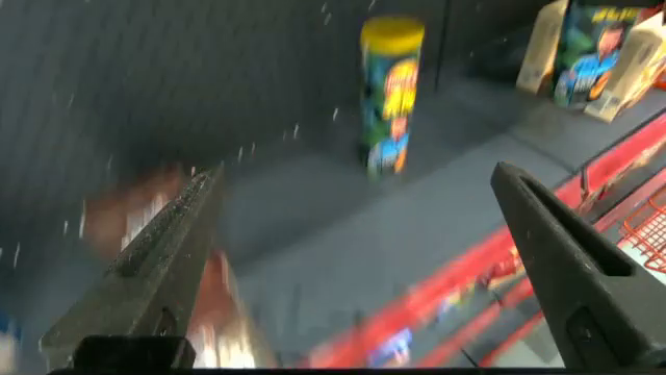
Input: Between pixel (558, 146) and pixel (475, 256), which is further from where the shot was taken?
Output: Pixel (558, 146)
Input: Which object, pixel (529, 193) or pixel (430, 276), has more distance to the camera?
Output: Pixel (430, 276)
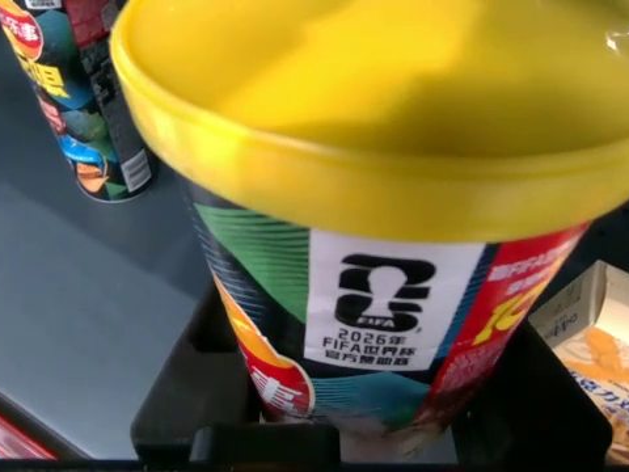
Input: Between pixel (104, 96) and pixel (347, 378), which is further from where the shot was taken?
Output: Pixel (104, 96)
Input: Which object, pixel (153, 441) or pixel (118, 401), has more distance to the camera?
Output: Pixel (118, 401)
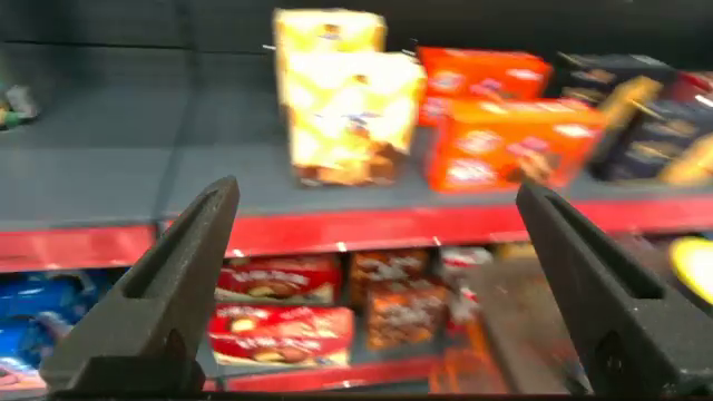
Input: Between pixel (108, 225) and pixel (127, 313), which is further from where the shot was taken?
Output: Pixel (108, 225)
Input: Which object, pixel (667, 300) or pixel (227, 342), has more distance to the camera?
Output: Pixel (227, 342)
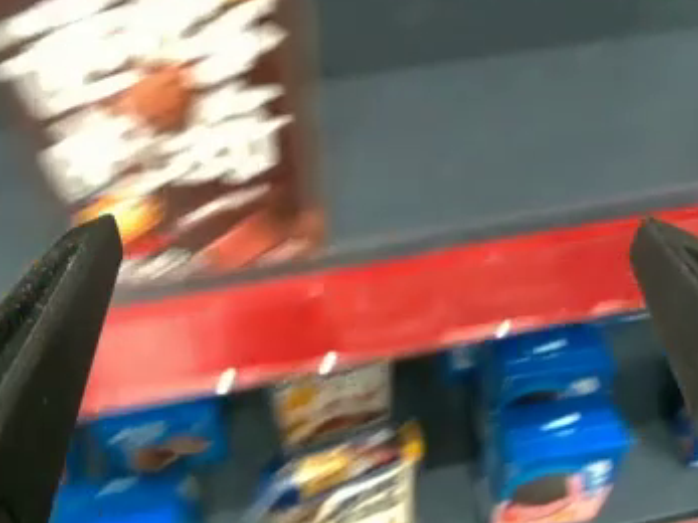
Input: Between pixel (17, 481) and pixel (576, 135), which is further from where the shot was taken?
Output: Pixel (576, 135)
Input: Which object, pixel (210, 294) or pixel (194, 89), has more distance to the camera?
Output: Pixel (210, 294)
